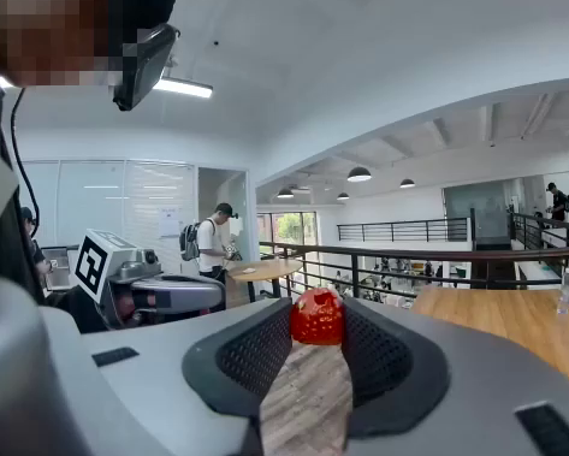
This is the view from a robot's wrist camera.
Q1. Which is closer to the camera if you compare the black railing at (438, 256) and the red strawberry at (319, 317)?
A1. The red strawberry is closer to the camera.

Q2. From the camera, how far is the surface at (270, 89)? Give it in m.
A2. About 1.89 meters.

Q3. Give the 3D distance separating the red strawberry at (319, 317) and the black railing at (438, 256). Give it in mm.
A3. Somewhere around 1185 millimeters.

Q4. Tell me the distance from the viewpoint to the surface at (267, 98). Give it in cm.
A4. Depth: 202 centimeters.

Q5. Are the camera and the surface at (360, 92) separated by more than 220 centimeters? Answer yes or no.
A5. No

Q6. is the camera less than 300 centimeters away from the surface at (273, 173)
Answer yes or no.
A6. Yes

